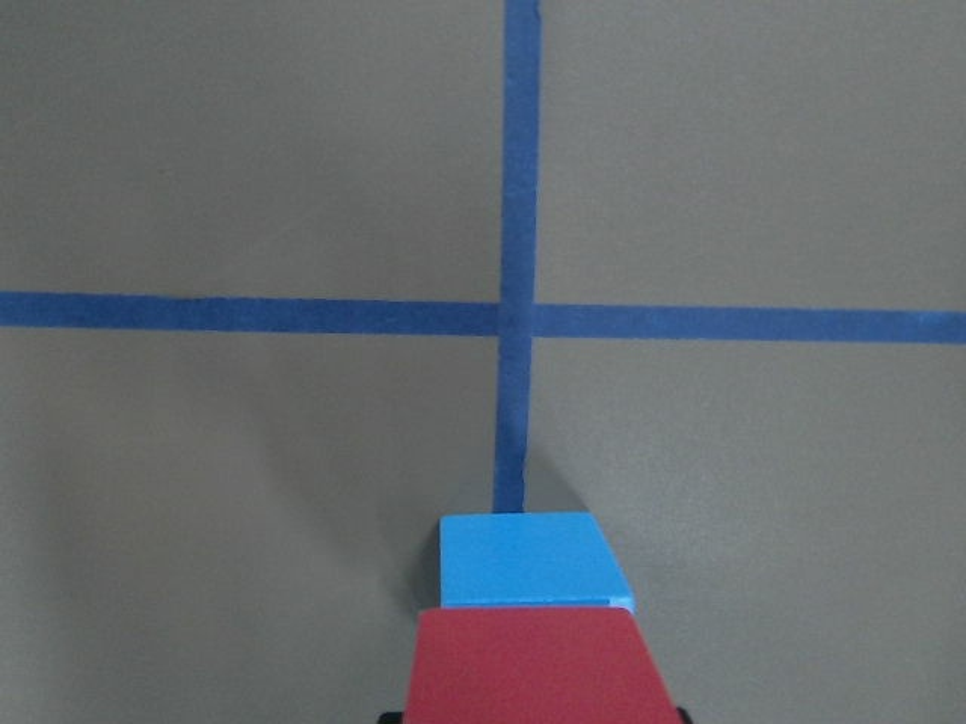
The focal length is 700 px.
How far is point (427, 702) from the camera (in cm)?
13.8
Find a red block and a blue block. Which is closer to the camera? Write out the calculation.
Red block: pixel (536, 664), depth ≈ 15.1 cm
Blue block: pixel (527, 558), depth ≈ 19.2 cm
Depths: 15.1 < 19.2
Closer: red block
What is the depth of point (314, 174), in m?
0.194
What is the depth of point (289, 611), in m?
0.224
